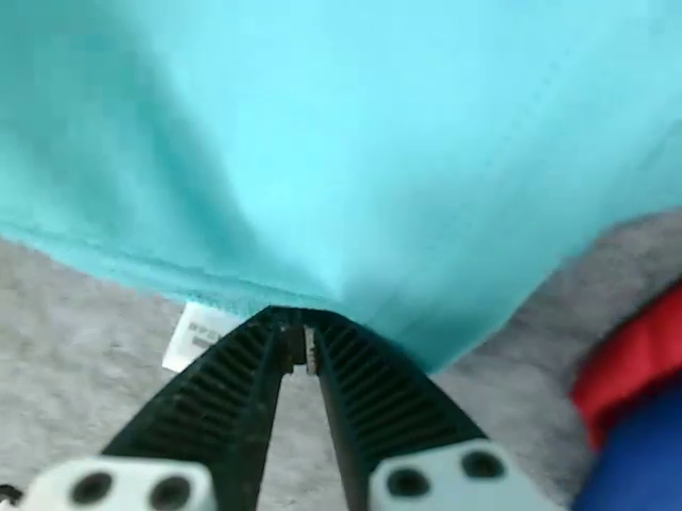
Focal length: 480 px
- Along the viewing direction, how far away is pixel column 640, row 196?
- approx. 10.5 cm
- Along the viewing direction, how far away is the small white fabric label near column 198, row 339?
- approx. 14.2 cm
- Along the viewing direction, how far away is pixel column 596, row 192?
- approx. 10.7 cm
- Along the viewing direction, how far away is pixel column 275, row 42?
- approx. 10.4 cm
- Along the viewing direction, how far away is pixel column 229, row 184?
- approx. 12.1 cm
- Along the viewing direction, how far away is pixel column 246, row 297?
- approx. 13.3 cm
